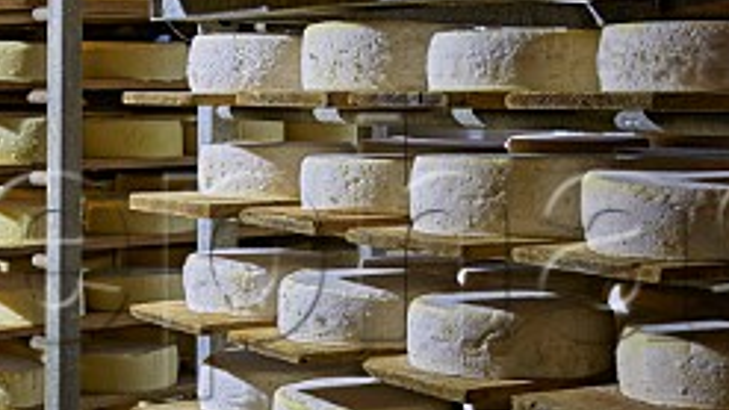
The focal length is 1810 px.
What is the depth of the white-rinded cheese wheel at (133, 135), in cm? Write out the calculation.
Edge pixels: (83, 137), (184, 137)
Real span ≈ 24.3 cm
Span in pixels = 184 − 83 = 101 px
Distance from the camera = focal length × real span ÷ span in pixels = 1810 × 24.3 ÷ 101 = 435.5 cm
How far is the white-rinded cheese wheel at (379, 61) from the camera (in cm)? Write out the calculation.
Edge pixels: (299, 56), (426, 56)
Real span ≈ 22.7 cm
Span in pixels = 426 − 299 = 127 px
Distance from the camera = focal length × real span ÷ span in pixels = 1810 × 22.7 ÷ 127 = 323.5 cm
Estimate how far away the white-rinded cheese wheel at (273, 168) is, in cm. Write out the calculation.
Edge pixels: (200, 150), (347, 150)
Real span ≈ 29.4 cm
Span in pixels = 347 − 200 = 147 px
Distance from the camera = focal length × real span ÷ span in pixels = 1810 × 29.4 ÷ 147 = 362.0 cm
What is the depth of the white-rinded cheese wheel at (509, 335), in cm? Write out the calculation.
Edge pixels: (405, 333), (615, 339)
Real span ≈ 35.2 cm
Span in pixels = √((615 − 405)² + (339 − 333)²) = 210 px
Distance from the camera = focal length × real span ÷ span in pixels = 1810 × 35.2 ÷ 210 = 303.4 cm
